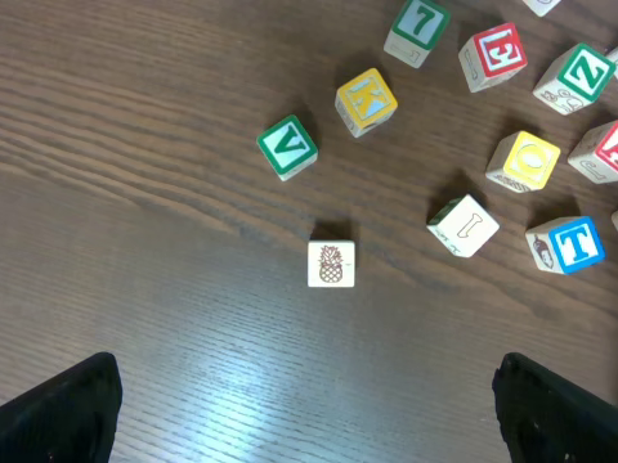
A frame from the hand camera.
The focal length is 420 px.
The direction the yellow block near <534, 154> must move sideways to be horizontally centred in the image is left.
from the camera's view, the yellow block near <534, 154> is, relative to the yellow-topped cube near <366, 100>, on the right.
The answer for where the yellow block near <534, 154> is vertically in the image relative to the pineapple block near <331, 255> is up.
